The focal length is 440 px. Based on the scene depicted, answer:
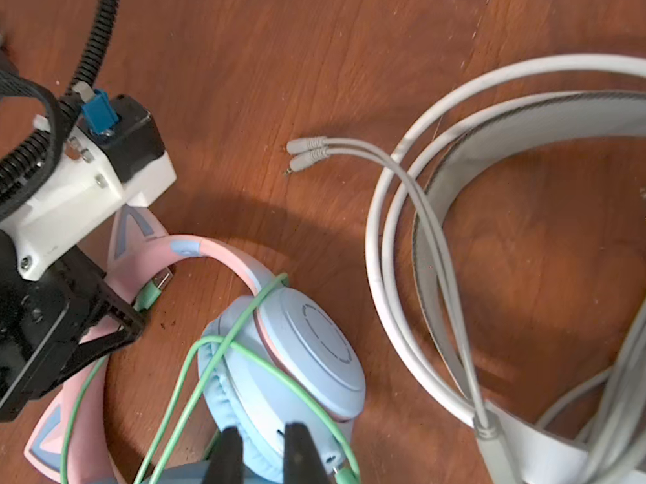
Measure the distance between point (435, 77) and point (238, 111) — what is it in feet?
0.433

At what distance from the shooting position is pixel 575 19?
0.860 ft

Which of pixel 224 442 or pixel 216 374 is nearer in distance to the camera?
pixel 224 442

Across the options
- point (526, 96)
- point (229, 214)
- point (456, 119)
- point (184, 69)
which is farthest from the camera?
point (184, 69)

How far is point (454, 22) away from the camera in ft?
0.907

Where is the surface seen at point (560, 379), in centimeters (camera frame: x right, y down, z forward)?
(11.3, 6.2, 23.9)

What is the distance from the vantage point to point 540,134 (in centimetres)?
23.0

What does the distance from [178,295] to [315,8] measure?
8.34 inches

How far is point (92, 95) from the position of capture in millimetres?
186

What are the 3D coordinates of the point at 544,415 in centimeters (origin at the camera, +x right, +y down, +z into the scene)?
(10.3, 7.6, 23.4)

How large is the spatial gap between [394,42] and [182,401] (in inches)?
10.07

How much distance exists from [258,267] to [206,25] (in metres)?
0.199

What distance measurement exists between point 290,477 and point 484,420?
114mm

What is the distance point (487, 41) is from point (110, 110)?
0.726 ft

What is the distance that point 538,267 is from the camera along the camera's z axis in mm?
247

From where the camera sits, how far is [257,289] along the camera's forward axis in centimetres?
21.9

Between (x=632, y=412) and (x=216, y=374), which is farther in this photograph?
(x=216, y=374)

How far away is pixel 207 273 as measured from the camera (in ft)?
0.941

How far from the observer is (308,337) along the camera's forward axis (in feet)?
0.652

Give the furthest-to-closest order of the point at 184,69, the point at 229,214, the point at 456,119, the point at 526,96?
1. the point at 184,69
2. the point at 229,214
3. the point at 456,119
4. the point at 526,96

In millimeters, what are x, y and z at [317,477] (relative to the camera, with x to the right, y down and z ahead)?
(-2, 39, 81)

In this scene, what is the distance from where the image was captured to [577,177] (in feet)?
0.819

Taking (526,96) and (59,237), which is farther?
(526,96)
